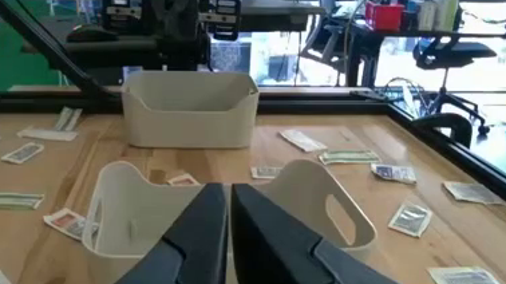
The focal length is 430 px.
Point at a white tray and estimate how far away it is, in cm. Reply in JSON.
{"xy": [178, 93], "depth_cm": 71.0}
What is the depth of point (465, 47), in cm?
306.8
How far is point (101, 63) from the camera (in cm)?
105.2
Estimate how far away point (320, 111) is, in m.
0.786
